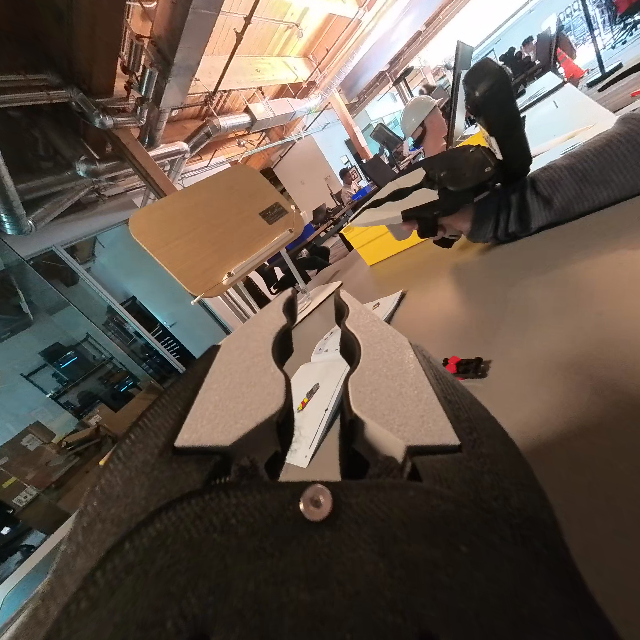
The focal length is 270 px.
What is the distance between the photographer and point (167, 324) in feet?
14.883

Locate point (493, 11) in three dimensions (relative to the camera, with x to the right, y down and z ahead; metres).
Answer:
(2.735, -4.853, 4.224)

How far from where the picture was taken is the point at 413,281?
0.396 m

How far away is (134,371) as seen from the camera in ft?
14.284

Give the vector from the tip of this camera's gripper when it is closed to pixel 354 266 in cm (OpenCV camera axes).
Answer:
(9.1, -12.5, 55.4)

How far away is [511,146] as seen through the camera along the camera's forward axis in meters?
0.257

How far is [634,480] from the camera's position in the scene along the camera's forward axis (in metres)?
0.107

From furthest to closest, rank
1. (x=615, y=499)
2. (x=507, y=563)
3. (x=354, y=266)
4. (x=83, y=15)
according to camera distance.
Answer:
(x=83, y=15) > (x=354, y=266) > (x=615, y=499) > (x=507, y=563)

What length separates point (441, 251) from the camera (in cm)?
42.6

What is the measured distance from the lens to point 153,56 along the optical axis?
7.799 feet

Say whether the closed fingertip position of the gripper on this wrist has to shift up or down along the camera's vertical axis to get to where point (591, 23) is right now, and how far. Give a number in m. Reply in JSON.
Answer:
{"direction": "up", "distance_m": 3.956}

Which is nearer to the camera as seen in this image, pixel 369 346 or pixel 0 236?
pixel 369 346

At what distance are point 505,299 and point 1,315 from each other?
19.949ft

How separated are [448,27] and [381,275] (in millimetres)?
6851

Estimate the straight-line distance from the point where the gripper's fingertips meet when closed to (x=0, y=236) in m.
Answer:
4.259

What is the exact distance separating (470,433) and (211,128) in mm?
4955

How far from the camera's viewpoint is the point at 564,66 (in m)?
3.477

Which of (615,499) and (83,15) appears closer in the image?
(615,499)

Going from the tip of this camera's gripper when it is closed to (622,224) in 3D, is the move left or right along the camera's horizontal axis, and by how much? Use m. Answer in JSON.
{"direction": "right", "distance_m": 0.260}

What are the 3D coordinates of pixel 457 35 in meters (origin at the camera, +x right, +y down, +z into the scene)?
(2.383, -4.924, 4.642)

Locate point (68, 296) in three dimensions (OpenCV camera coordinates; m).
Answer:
(-3.473, -0.329, 3.703)

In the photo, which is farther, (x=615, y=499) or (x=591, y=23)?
(x=591, y=23)

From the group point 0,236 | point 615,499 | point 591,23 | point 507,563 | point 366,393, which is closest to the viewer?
point 507,563

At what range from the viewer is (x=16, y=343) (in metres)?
4.049

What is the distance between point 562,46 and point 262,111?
4302 millimetres

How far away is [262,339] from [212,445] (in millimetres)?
41

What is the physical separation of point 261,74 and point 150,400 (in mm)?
5120
